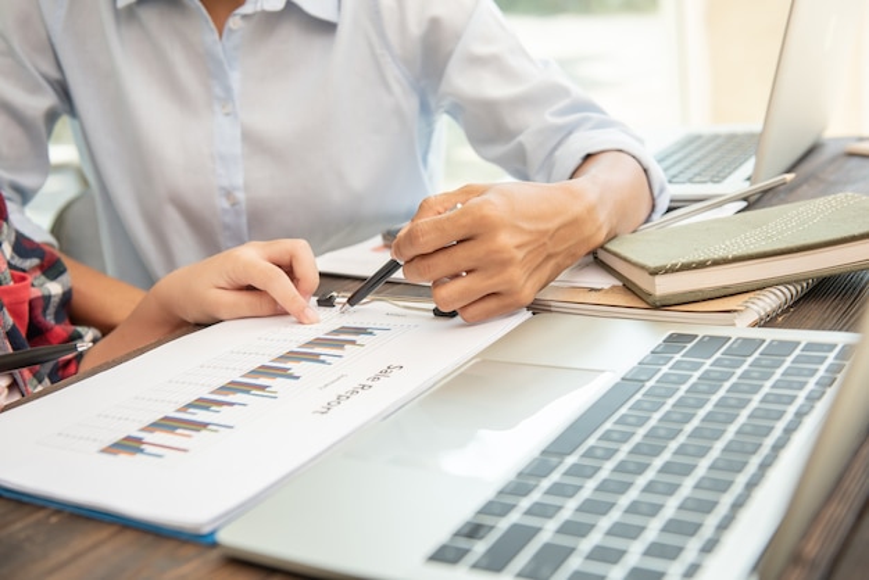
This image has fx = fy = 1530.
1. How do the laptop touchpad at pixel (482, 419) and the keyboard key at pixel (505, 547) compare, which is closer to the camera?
the keyboard key
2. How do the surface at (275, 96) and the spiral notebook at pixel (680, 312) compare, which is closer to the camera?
the spiral notebook at pixel (680, 312)
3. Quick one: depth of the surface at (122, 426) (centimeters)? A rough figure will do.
about 77 cm
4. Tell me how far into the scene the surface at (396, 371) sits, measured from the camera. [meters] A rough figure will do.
about 0.80 m
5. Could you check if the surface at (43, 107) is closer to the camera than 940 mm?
no
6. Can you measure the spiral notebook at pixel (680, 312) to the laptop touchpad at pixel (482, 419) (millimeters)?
about 169 mm
